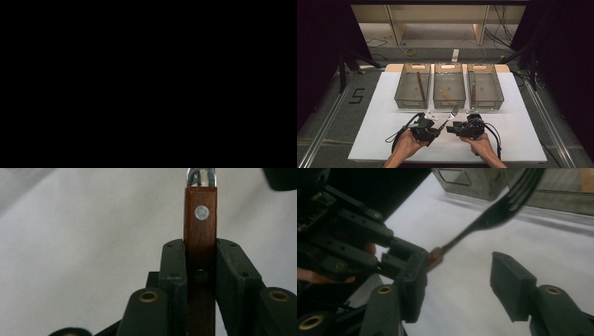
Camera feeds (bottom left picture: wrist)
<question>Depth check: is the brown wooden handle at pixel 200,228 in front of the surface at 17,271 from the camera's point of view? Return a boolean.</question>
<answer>true</answer>
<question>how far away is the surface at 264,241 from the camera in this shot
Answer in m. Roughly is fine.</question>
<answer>0.18 metres</answer>
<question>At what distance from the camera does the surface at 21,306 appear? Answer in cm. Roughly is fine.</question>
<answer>17 centimetres</answer>
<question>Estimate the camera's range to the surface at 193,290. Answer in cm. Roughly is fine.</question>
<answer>9 centimetres</answer>
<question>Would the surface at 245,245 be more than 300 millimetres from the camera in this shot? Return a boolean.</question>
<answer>false</answer>
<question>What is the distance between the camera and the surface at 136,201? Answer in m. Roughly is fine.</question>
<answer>0.19 metres</answer>
